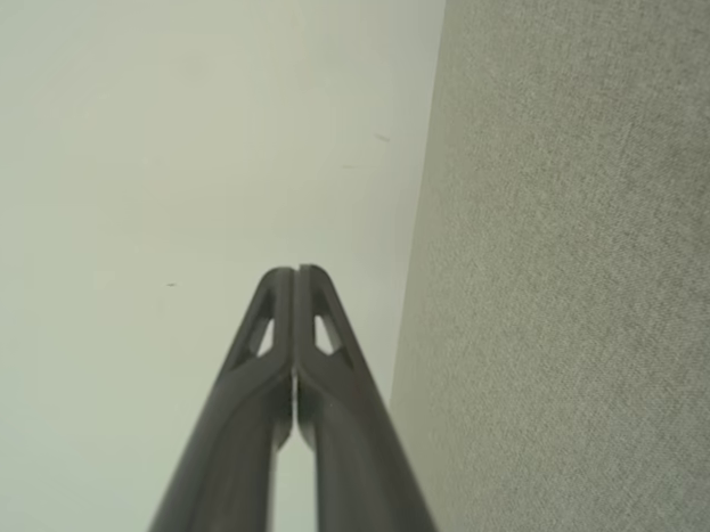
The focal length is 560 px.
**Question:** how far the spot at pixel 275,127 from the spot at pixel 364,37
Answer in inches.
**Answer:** 4.9 in

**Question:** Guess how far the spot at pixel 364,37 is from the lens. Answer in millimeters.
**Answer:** 523 mm

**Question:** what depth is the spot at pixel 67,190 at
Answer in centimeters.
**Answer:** 58.2 cm

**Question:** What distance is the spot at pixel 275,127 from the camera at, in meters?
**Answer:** 0.566 m

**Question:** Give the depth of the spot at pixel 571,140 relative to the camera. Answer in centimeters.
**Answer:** 23.1 cm

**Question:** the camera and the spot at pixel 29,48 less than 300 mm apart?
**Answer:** Nope

